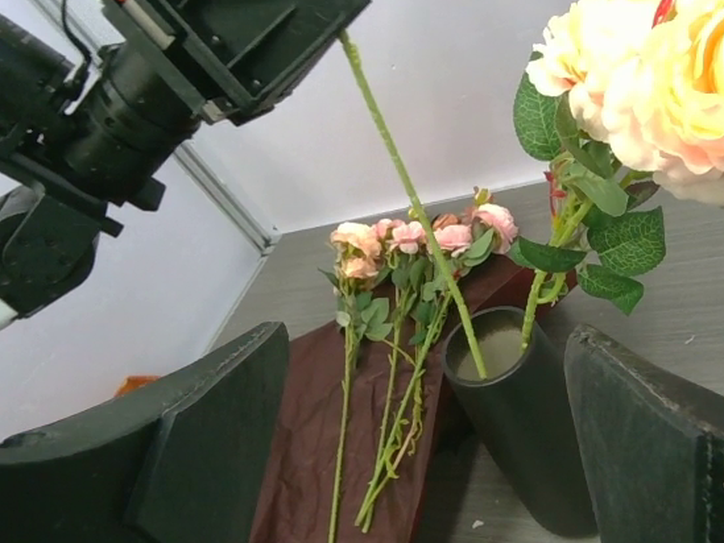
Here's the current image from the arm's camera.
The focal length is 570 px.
farther target (the spot at pixel (x=501, y=185), the spot at pixel (x=541, y=38)): spot at pixel (x=501, y=185)
depth at the spot at pixel (x=29, y=347) (meters): 0.90
nearest pick (the spot at pixel (x=292, y=314), the spot at pixel (x=127, y=477)): spot at pixel (x=127, y=477)
the spot at pixel (x=458, y=233) depth estimate (meters): 0.76
the spot at pixel (x=458, y=233) ↔ the spot at pixel (x=541, y=38) distance (meters): 0.27
measured depth of the spot at pixel (x=253, y=228) (meters): 1.22
true distance the spot at pixel (x=127, y=477) to the spot at pixel (x=501, y=185) (meters): 0.86
